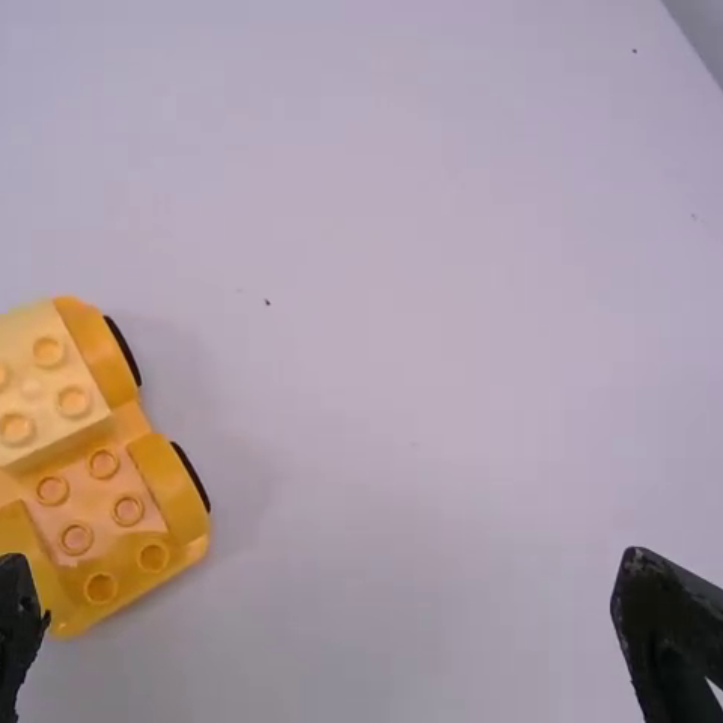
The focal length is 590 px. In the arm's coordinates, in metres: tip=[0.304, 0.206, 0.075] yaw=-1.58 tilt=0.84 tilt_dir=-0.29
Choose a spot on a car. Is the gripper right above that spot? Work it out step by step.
Car: at (24, 402)
Going straight down, the gripper lands at: (229, 585)
Gap right in the picture ≈ -0.062 m
Gap up in the picture ≈ 0.046 m
Picture right, in the arm's axes = (cos(yaw), sin(yaw)) = (cos(-1.58), sin(-1.58)) = (-0.009, -1.000)
Picture up, in the arm's axes = (-sin(yaw), cos(yaw)) = (1.000, -0.009)
Move = gap right * picture right + gap up * picture up = -0.062 * (-0.009, -1.000) + 0.046 * (1.000, -0.009) = (0.047, 0.062) m
Target = tip + move = (0.304, 0.206) + (0.047, 0.062) = (0.351, 0.268) m
Distance to move = sqrt(0.047^2 + 0.062^2) = 0.078 m
Lined up (within 0.02 m)? 0.078 >= 0.02, so no
